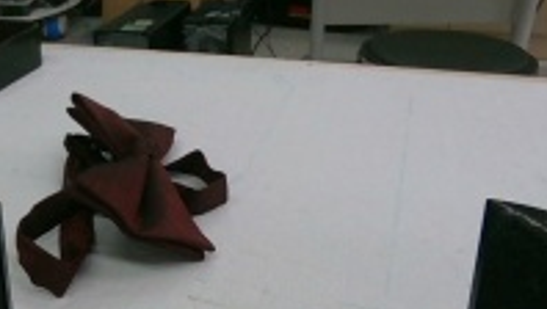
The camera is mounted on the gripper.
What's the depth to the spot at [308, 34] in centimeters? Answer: 296.8 cm
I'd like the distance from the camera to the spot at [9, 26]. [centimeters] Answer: 44.8 cm
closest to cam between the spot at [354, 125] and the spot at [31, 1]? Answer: the spot at [354, 125]
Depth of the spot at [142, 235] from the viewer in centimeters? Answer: 21.4 cm
